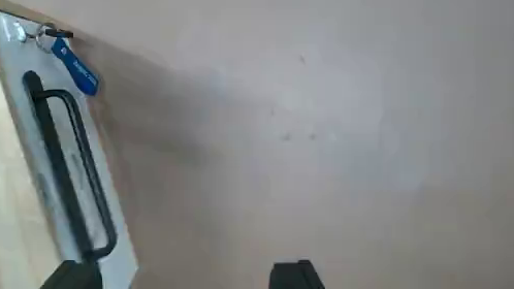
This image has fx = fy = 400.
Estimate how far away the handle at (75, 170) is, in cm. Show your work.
Physical size ≈ 16.7 cm
Edges: (49, 89), (103, 256)
Size in pixels = √((103 - 49)² + (256 - 89)²) = 176 px
Distance from the camera = focal length · physical size / size in pixels = 400 · 16.7 / 176 = 38.0 cm
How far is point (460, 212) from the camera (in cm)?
53.3
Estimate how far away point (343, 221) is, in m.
0.539
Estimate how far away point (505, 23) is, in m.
0.496
